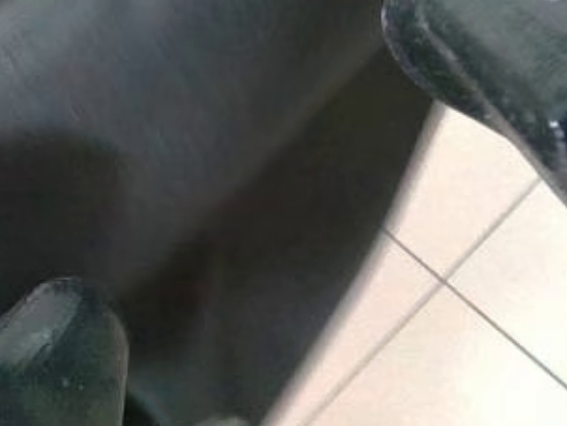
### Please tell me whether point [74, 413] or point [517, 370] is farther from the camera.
point [517, 370]

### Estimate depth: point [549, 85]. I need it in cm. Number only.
6.7

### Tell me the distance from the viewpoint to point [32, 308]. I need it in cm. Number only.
9.6

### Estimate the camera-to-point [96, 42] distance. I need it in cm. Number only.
10.4

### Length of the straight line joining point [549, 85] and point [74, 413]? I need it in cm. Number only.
5.7

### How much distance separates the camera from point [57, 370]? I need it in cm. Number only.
8.6

